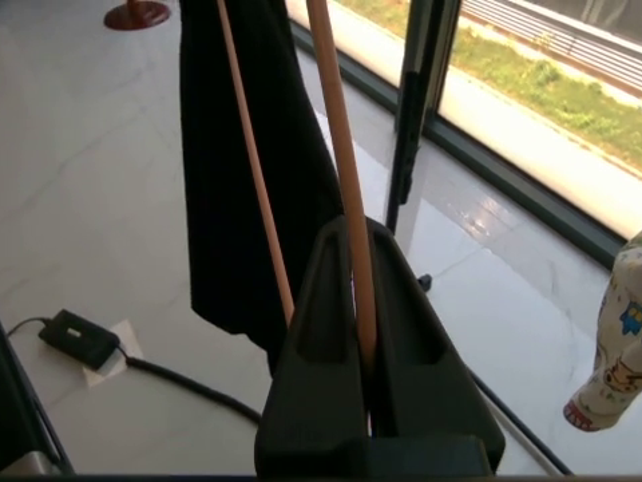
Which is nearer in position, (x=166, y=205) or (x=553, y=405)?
(x=553, y=405)

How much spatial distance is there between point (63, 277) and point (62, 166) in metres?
0.477

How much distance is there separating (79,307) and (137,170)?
0.497 m

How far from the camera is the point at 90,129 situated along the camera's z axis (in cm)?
157.1

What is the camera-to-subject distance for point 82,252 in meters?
1.236

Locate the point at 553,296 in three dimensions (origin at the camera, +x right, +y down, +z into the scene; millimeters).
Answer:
(515, 123, 971)

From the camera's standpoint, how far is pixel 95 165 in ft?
4.767

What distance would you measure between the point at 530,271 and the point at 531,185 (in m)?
0.272

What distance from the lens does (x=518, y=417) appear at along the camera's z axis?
818 millimetres

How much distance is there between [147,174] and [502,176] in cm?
107.6

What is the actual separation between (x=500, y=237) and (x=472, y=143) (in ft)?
1.139

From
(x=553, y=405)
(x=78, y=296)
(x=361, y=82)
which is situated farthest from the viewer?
(x=361, y=82)

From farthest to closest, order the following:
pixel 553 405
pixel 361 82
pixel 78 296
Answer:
pixel 361 82, pixel 78 296, pixel 553 405

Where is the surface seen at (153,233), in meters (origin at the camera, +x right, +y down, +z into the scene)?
(-0.488, -0.022, 1.256)

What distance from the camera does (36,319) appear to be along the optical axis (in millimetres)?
1116

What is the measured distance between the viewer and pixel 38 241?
1.274 m

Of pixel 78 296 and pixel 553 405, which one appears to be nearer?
pixel 553 405

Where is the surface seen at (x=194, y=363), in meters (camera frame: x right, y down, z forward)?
(-0.297, 0.287, 1.015)

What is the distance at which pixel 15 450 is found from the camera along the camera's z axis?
1.079 ft

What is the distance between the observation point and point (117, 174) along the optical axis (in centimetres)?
141.1

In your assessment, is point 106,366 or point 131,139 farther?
point 131,139

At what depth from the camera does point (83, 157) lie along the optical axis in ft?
4.864

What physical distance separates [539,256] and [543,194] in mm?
191
